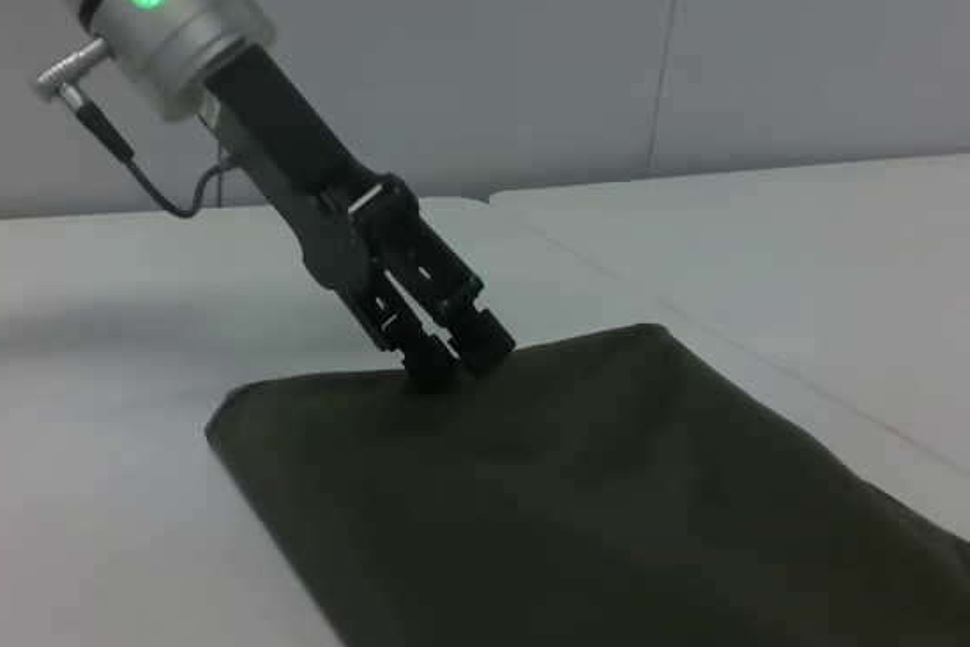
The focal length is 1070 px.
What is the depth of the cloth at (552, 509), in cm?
43.3
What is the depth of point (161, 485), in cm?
43.0
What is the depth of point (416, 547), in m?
0.380
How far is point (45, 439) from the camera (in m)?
0.459
